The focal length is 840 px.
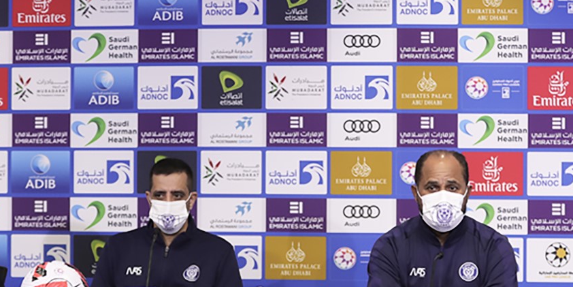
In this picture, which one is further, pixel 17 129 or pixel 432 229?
pixel 17 129

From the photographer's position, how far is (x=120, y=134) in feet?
13.5

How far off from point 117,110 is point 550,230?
2153mm

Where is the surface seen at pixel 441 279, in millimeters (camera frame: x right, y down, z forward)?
(570, 499, 3039)

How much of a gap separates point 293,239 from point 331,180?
1.10 feet

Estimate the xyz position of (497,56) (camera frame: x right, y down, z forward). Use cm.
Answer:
(99, -41, 391)

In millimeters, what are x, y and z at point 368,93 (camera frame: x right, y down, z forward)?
(390, -235, 3969)

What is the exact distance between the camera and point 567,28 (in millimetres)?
3893

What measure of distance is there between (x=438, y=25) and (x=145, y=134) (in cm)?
150

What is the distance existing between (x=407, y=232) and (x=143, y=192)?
1.50 meters

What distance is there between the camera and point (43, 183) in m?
4.17

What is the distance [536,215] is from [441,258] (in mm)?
1023

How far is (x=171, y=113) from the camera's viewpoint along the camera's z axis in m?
4.09

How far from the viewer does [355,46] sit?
3.99m

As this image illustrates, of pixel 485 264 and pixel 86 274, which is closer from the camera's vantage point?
pixel 485 264

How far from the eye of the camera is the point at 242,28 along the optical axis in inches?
160

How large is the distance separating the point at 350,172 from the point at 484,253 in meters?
1.06

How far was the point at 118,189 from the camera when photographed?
4111 millimetres

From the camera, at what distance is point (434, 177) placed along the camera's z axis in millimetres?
2991

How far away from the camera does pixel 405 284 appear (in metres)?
3.07

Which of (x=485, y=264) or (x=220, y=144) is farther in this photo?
(x=220, y=144)
